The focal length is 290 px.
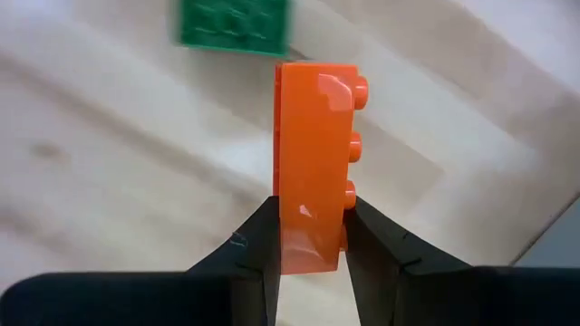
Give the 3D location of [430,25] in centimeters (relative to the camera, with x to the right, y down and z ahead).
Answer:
(8.8, -8.4, 18.2)

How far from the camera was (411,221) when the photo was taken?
0.723 ft

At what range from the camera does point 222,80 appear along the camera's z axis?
191 mm

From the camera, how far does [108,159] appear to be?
0.672 feet

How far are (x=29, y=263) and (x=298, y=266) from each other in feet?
0.82

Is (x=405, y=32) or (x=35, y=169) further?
(x=35, y=169)

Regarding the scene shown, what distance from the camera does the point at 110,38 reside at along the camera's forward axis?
0.18 m

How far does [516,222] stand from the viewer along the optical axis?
0.22 m

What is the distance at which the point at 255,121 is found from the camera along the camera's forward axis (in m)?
0.20

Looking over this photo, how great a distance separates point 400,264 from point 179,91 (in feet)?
0.57

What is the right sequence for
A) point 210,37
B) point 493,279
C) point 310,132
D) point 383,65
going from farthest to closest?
point 383,65, point 210,37, point 310,132, point 493,279

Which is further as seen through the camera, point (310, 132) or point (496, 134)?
point (496, 134)

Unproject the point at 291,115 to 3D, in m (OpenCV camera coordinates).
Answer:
(0.001, -0.012, 0.080)

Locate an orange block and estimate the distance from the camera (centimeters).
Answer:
(313, 163), 8.4 centimeters

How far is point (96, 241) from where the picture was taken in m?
0.22

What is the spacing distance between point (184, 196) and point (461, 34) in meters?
0.21

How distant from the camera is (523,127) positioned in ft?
0.66

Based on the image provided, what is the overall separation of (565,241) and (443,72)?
0.482 feet
